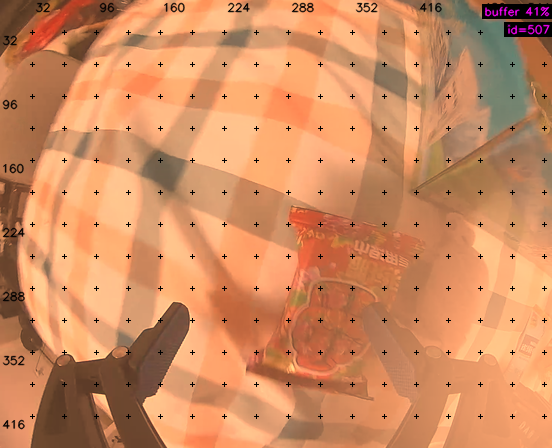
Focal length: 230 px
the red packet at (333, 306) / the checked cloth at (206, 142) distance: 11.7 cm
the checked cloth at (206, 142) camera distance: 13.0 cm
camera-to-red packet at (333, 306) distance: 10.3 cm
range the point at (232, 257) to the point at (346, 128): 9.7 cm
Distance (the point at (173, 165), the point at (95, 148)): 8.6 cm
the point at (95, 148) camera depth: 13.4 cm
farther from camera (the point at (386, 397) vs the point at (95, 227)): the point at (95, 227)
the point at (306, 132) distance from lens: 12.2 cm
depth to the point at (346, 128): 11.9 cm
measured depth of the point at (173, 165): 12.8 cm
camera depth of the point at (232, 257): 11.9 cm
